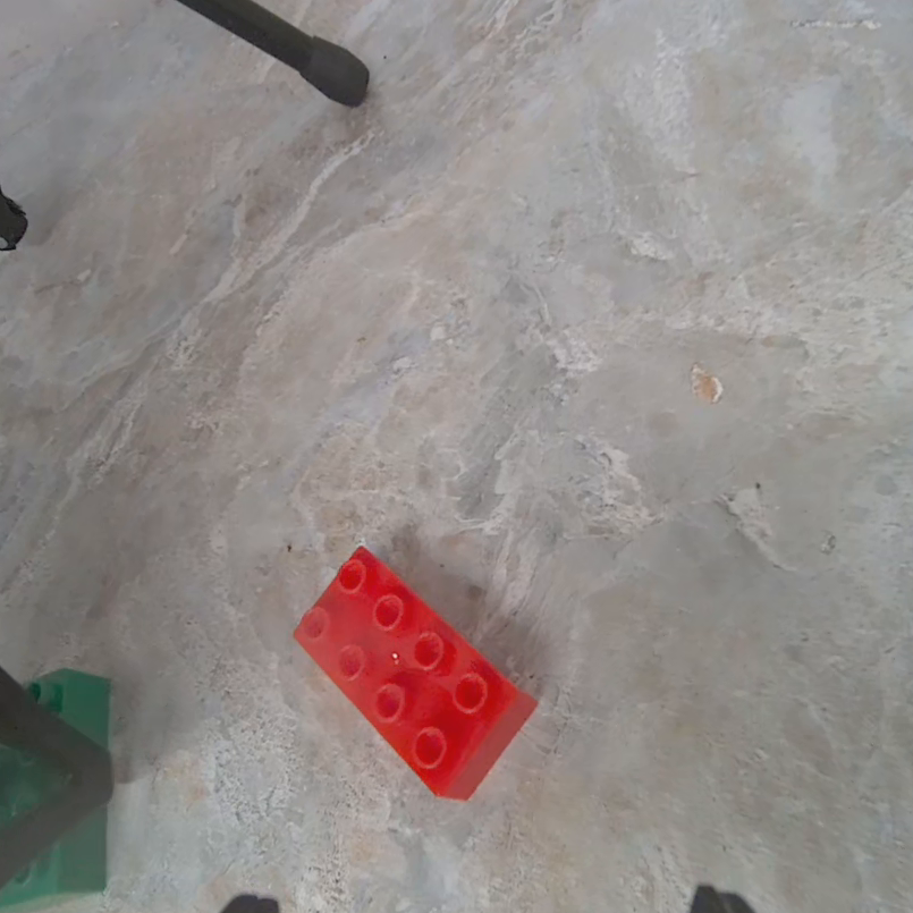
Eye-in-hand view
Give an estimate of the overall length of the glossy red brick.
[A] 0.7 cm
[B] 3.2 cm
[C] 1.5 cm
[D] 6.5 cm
[D]
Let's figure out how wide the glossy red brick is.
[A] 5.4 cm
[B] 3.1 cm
[B]
